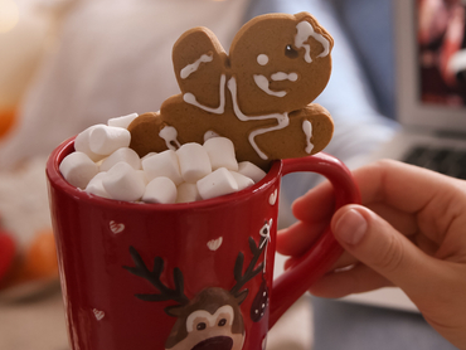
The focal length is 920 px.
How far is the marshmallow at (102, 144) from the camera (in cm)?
38.7
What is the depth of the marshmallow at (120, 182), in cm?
35.6
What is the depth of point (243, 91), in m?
0.39
